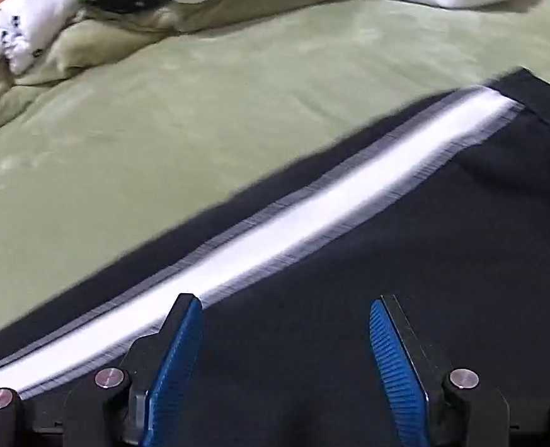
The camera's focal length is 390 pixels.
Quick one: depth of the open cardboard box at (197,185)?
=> Open cardboard box not visible.
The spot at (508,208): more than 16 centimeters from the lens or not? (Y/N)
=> Y.
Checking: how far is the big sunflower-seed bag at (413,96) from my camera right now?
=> Not visible.
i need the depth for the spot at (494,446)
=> 5.5 centimeters.
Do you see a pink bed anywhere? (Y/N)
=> N.
